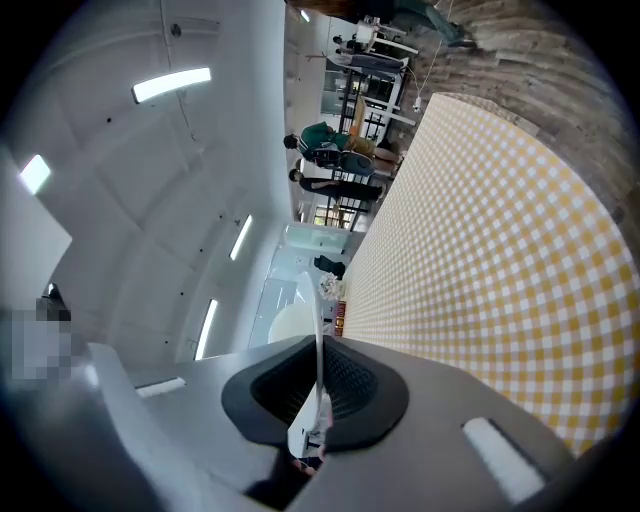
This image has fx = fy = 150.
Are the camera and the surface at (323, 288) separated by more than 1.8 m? No.
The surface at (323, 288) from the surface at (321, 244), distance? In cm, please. 359.6 cm.
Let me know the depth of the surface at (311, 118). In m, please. 2.940 m.
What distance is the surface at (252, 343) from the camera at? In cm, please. 322.4 cm.
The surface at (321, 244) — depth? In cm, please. 457.1 cm.
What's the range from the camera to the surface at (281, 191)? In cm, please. 407.7 cm.
